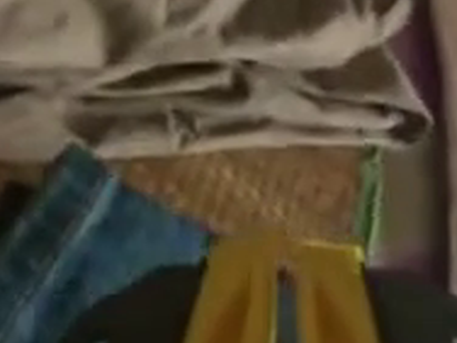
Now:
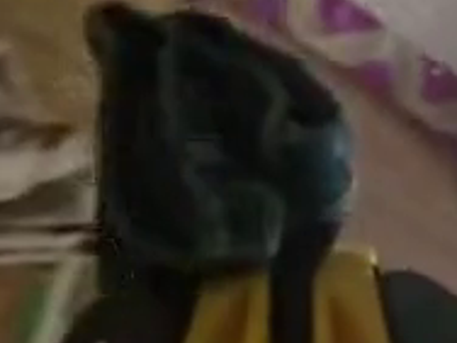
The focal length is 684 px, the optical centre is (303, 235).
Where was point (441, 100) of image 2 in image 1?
out of view
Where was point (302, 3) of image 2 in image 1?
out of view
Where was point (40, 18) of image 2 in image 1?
out of view
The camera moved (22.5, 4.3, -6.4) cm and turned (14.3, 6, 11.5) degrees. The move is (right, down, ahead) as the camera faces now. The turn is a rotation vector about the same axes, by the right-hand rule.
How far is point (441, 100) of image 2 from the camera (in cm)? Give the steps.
Match in image 1: out of view, so can't triangulate
Estimated depth ≈ 253.8 cm
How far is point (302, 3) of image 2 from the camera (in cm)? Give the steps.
Match in image 1: out of view, so can't triangulate
Estimated depth ≈ 230.1 cm
